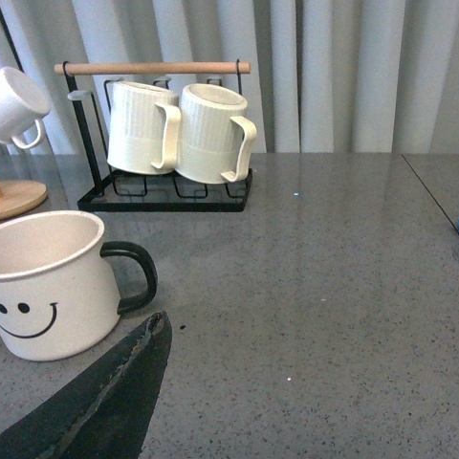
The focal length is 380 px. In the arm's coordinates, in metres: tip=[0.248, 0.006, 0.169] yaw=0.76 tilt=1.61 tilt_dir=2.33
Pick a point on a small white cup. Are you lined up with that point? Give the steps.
Small white cup: at (144, 120)
Where the gripper would land if lowered straight down: below the picture
Gap right in the picture ≈ -0.168 m
Gap up in the picture ≈ 0.368 m
Picture right, in the arm's axes = (cos(yaw), sin(yaw)) = (cos(0.76), sin(0.76)) = (0.725, 0.689)
Picture up, in the arm's axes = (-sin(yaw), cos(yaw)) = (-0.689, 0.725)
Move = gap right · picture right + gap up · picture up = -0.168 · (0.725, 0.689) + 0.368 · (-0.689, 0.725) = (-0.375, 0.151) m
Target = tip + move = (0.248, 0.006) + (-0.375, 0.151) = (-0.127, 0.157) m
Distance to move = √((-0.375)² + 0.151²) = 0.404 m
Lined up (within 0.02 m)? 0.404 ≥ 0.02, so no
